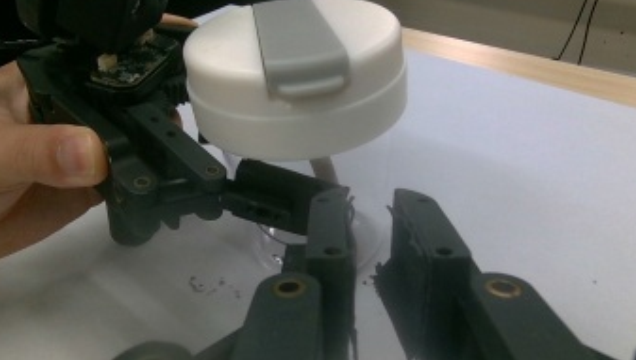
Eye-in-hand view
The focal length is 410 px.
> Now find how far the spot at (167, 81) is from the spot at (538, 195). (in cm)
approximately 20.9 cm
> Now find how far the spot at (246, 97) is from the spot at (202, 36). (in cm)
approximately 3.8 cm
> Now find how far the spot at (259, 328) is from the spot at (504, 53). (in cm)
approximately 46.0 cm
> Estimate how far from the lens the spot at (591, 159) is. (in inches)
approximately 10.1 in
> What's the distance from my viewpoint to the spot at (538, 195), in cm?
approximately 23.7 cm
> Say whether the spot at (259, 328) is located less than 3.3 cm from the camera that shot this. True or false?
false
